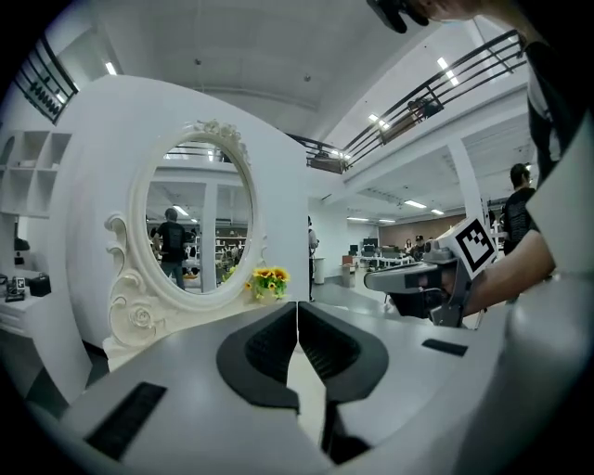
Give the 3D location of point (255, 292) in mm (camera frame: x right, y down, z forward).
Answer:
(-172, 237, 544)

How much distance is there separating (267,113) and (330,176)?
12.126 feet

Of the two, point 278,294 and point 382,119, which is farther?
point 382,119

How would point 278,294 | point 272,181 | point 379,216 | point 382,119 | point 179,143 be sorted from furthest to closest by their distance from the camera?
point 379,216 → point 382,119 → point 272,181 → point 278,294 → point 179,143

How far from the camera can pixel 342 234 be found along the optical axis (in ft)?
15.321

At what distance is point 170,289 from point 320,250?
414.4 centimetres

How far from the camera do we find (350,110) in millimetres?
3177

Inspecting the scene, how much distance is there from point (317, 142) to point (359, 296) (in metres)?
3.926

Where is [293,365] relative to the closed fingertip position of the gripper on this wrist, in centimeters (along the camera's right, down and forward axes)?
(-1.8, 32.6, 21.0)

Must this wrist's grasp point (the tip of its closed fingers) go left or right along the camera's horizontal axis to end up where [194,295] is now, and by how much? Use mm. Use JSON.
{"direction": "left", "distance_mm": 317}

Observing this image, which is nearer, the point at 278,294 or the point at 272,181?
the point at 278,294

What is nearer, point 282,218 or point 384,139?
point 282,218

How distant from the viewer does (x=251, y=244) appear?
0.631 metres

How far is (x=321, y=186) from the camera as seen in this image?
10.320 ft

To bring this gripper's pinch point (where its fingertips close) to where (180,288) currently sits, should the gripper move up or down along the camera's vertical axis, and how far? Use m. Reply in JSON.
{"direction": "down", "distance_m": 0.094}

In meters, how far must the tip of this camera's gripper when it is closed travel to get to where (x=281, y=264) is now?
0.831

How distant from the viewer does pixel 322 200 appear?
450.7 cm

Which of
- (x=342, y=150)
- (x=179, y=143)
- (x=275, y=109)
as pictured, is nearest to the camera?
(x=179, y=143)

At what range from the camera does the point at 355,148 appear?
126.68 inches

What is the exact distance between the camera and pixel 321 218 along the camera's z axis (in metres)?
4.429

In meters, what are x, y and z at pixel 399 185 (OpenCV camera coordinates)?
(2.732, -1.354, 3.144)

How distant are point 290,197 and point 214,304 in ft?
2.822

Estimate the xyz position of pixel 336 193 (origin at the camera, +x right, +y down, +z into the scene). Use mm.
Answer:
(1035, -1117, 3542)

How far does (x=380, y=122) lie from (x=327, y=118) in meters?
2.415

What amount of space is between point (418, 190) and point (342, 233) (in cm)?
277.3

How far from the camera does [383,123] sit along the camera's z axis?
219.8 centimetres

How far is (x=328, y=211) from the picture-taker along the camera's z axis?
4.547m
